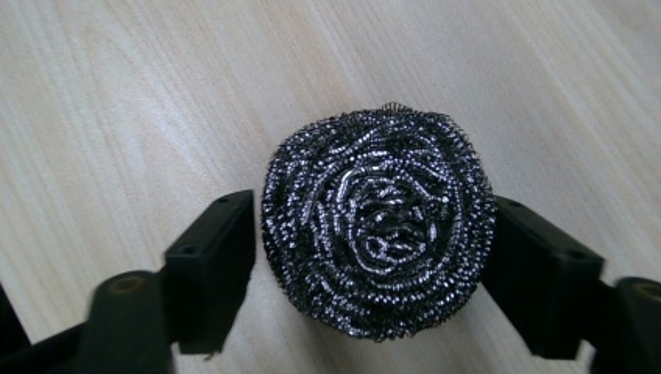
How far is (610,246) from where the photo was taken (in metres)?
0.11

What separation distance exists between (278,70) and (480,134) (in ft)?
0.23

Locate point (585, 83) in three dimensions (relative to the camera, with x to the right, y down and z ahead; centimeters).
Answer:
(8.4, -3.4, 11.1)

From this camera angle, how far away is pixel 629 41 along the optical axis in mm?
111

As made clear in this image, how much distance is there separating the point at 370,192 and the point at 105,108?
105mm

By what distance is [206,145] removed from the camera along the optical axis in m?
0.12

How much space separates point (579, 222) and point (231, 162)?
0.12 m

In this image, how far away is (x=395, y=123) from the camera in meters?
0.07

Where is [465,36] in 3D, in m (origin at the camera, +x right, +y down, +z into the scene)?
(0.045, -0.050, 0.113)

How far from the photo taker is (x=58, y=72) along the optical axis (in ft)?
0.39

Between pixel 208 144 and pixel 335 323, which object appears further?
pixel 208 144

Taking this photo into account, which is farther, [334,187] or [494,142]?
[494,142]

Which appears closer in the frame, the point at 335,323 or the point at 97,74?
the point at 335,323

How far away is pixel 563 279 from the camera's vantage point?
6.2cm

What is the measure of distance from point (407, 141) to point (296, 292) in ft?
0.14

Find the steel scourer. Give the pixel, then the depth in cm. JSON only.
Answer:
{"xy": [378, 223], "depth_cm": 6.5}

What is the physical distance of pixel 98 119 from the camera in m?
0.12

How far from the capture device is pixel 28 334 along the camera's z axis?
0.384ft
